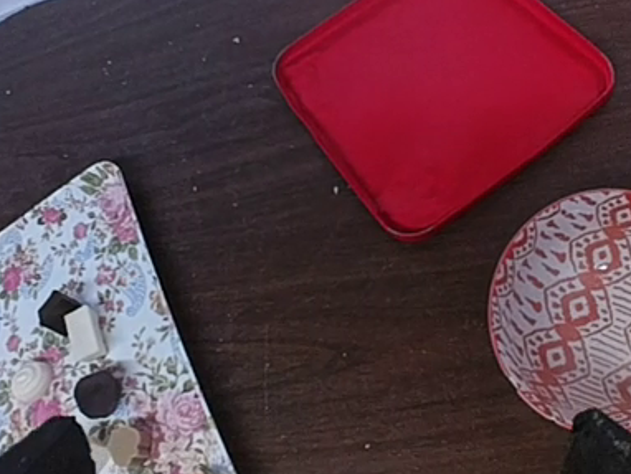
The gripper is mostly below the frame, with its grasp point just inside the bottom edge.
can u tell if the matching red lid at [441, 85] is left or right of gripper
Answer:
right
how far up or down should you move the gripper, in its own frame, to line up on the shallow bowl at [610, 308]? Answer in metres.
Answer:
down by 0.078 metres
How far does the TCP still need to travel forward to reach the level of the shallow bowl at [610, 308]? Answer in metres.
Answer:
0.129 metres
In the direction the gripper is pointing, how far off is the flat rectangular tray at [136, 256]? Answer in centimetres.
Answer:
25.8 centimetres
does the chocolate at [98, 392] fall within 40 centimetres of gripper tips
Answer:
yep
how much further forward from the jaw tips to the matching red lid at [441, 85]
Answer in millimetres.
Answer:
302 millimetres
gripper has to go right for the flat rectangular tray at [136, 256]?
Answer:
nope
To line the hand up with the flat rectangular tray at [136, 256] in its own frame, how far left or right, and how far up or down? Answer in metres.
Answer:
left by 0.132 metres / down by 0.133 metres
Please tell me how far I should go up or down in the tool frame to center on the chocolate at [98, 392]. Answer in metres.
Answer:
down by 0.180 metres
